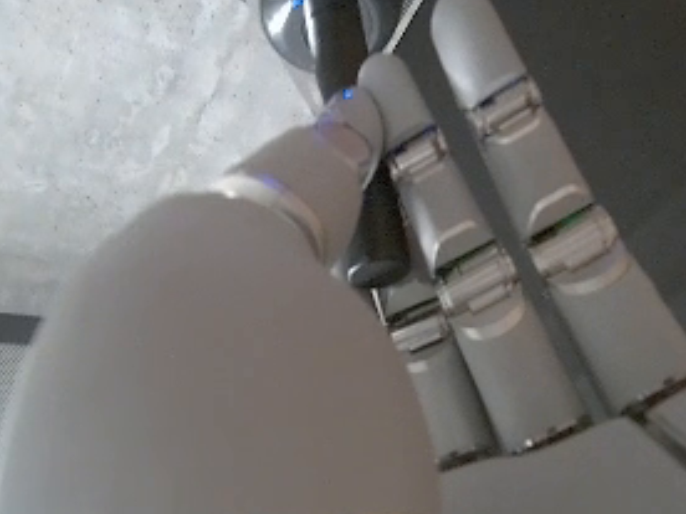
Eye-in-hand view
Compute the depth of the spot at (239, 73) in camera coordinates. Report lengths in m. 1.107 m
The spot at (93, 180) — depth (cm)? 117.1 cm
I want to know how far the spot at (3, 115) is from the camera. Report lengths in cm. 104.0 cm
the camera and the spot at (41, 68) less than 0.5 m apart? nope
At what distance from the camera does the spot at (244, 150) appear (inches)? 48.1 in
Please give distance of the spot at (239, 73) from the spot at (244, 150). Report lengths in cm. 15.9 cm
